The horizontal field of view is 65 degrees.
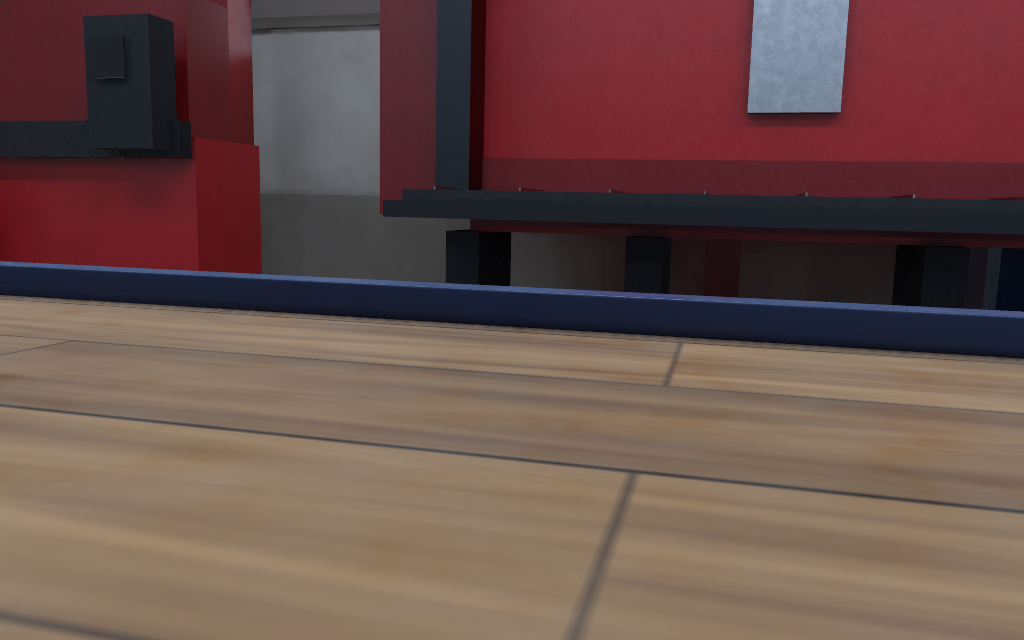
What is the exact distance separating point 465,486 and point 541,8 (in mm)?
5636

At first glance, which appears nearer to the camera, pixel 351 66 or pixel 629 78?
pixel 629 78

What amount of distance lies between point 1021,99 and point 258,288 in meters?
5.43

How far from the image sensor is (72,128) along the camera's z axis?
222.81 inches

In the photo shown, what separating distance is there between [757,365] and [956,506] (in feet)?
0.68

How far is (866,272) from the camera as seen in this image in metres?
6.88

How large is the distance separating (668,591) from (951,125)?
5555 mm

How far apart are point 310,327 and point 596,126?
16.870 ft

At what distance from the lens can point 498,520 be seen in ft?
0.70

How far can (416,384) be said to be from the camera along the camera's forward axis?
370 millimetres

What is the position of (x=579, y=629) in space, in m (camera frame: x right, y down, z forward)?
(0.013, 0.060, 0.159)

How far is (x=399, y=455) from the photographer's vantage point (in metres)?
0.27

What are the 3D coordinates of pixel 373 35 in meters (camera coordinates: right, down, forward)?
(-1.324, -2.719, 7.753)

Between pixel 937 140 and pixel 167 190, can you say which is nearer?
pixel 937 140

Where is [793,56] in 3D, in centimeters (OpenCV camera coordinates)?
(173.9, -162.8, 501.3)

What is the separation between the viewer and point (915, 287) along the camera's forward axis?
16.677 feet

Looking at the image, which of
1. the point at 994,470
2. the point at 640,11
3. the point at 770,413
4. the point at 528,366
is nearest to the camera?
the point at 994,470

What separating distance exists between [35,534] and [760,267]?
7281mm

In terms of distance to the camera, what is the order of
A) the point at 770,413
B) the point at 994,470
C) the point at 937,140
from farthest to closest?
the point at 937,140 → the point at 770,413 → the point at 994,470

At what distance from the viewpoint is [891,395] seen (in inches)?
14.59

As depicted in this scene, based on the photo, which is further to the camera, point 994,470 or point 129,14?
point 129,14

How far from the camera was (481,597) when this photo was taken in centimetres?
17.1

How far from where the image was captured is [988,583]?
0.599 feet
